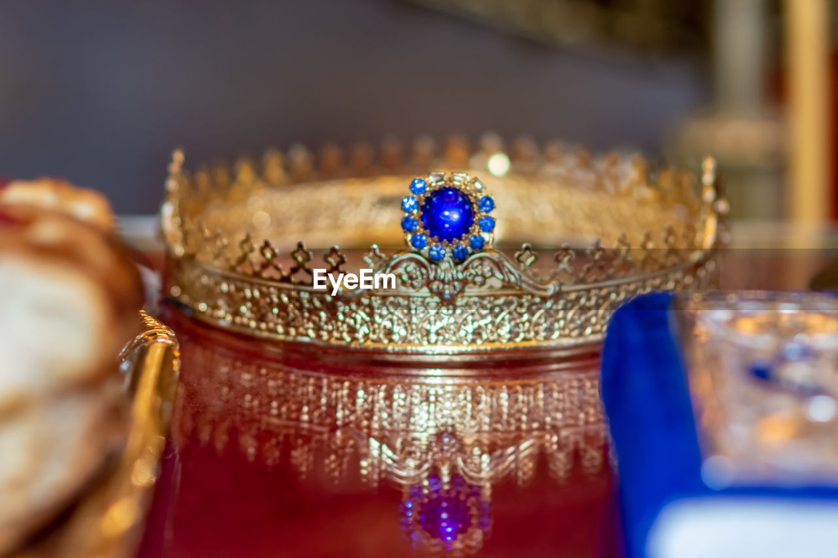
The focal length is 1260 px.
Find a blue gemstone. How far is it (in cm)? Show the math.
Position in the image: (448, 214)
Edge pixels: (431, 193), (464, 235)
Size in pixels = sqrt((464 - 431)^2 + (235 - 193)^2) = 53 px
Real size ≈ 1.6 cm
Distance = focal length * real size / size in pixels = 1260 * 1.6 / 53 = 38.0 cm
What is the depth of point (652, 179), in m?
0.54
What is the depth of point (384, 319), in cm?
37.4
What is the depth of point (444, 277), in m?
0.37
